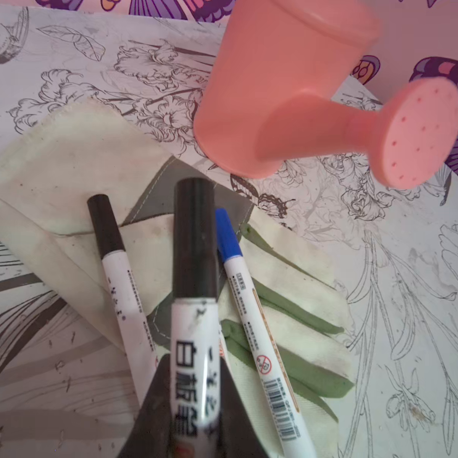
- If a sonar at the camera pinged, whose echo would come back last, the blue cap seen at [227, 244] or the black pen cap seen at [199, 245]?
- The blue cap.
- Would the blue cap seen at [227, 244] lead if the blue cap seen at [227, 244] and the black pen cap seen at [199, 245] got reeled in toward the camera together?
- No.
